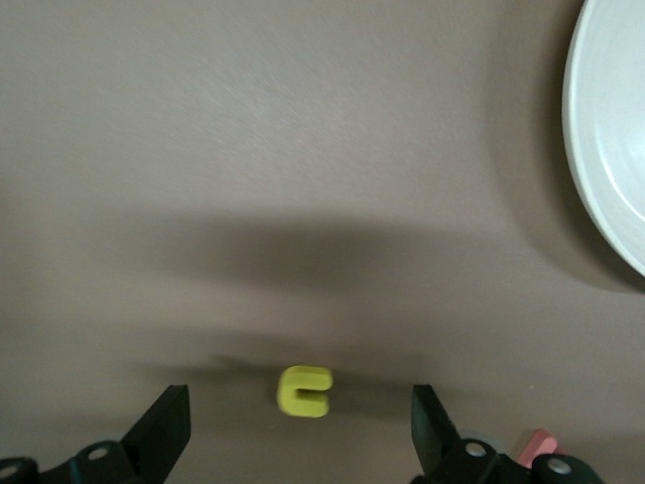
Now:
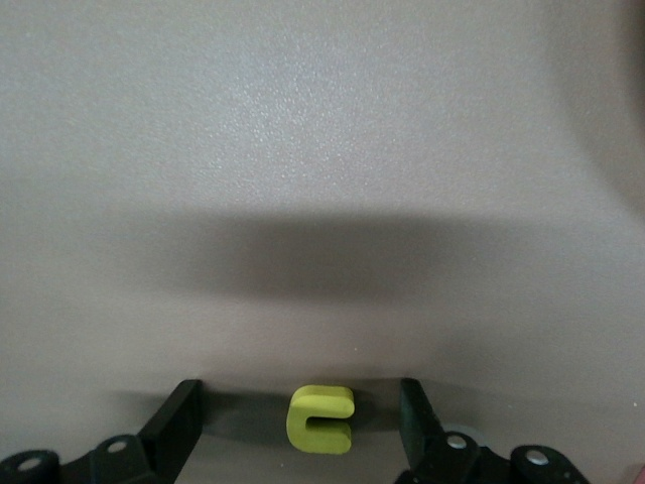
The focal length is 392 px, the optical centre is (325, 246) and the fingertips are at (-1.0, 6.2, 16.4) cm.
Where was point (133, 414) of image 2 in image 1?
[147, 381]
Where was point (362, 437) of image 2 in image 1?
[338, 404]
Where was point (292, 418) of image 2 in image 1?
[283, 389]
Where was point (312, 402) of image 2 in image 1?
[299, 378]
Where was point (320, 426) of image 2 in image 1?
[305, 395]
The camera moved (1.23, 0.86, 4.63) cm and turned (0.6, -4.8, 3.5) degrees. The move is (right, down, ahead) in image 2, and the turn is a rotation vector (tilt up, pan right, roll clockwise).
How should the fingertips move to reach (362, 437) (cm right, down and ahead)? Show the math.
Same point in image 1: (338, 404)
Lens distortion: small
Without the rotation = (338, 404) rotated by (-0.6, 4.8, -3.5) degrees = (381, 408)
Shift in y = 408 − 437 = -29 px
Pixels from centre = 408 − 246 = 162 px
Depth = (focal length × move down − pixels from centre × move ahead) ÷ shift = (392 × 0.86 − 162 × 4.63) ÷ (-29) = (337.12 − 750.06) ÷ (-29) = -412.94 ÷ (-29) = 14.2 cm
Right of the camera = (x − centre x) × depth ÷ focal length = (362 − 325) × 14.2 ÷ 392 = 1.3 cm
Down from the camera = (y − centre y) × depth ÷ focal length = (437 − 246) × 14.2 ÷ 392 = 6.9 cm
Offset = (right, down, depth) − fingertips = (1.3, 6.9, 14.2) − (-1.0, 6.2, 16.4) = (2.3, 0.7, -2.2) cm
Between the fingers? maybe
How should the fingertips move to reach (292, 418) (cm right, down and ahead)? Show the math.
Same point in image 1: (283, 389)
Lens distortion: small
Without the rotation = (283, 389) rotated by (-0.6, 4.8, -3.5) degrees = (325, 394)
Shift in x = 325 − 292 = 33 px
Pixels from centre = 325 − 325 = 0 px
Depth = (focal length × move right − pixels from centre × move ahead) ÷ shift = (392 × 1.23 − 0 × 4.63) ÷ 33 = (482.16 − 0) ÷ 33 = 482.16 ÷ 33 = 14.6 cm
Right of the camera = (x − centre x) × depth ÷ focal length = (292 − 325) × 14.6 ÷ 392 = -1.2 cm
Down from the camera = (y − centre y) × depth ÷ focal length = (418 − 246) × 14.6 ÷ 392 = 6.4 cm
Offset = (right, down, depth) − fingertips = (-1.2, 6.4, 14.6) − (-1.0, 6.2, 16.4) = (-0.2, 0.2, -1.8) cm
Between the fingers? yes
